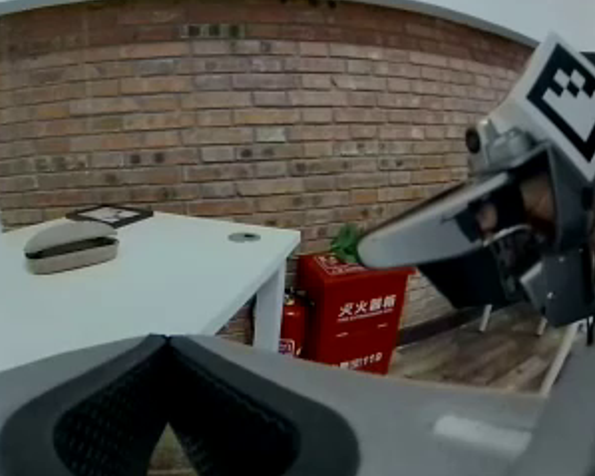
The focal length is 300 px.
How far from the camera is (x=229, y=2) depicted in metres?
0.807

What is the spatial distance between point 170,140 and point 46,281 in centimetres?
64.0

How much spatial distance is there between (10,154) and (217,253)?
0.805m

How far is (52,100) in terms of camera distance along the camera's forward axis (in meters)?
0.648

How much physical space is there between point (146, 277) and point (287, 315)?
700mm

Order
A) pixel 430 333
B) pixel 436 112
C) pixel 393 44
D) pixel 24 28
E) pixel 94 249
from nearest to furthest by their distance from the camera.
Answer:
pixel 94 249, pixel 24 28, pixel 393 44, pixel 436 112, pixel 430 333

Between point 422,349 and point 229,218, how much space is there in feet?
3.926

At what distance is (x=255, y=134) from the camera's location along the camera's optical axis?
3.167ft

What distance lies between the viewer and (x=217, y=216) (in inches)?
38.93

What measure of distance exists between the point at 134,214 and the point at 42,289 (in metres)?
0.413

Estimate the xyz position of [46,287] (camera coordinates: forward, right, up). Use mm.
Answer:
(329, -344, -87)

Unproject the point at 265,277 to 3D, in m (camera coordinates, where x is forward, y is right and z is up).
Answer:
(0.504, -0.050, -0.065)

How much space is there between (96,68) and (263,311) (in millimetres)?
862

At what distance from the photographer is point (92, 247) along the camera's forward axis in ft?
1.349

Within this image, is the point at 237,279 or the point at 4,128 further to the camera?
the point at 4,128

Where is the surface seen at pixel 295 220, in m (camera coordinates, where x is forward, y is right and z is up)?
(1.112, -0.006, 0.063)

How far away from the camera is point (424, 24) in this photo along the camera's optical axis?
3.764ft

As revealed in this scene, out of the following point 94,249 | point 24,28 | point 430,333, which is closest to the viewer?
point 94,249

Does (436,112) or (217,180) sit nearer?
(217,180)

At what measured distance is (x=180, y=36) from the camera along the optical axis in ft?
2.529

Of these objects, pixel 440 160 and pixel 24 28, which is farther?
pixel 440 160

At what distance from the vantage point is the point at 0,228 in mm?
679

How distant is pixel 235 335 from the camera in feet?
3.901
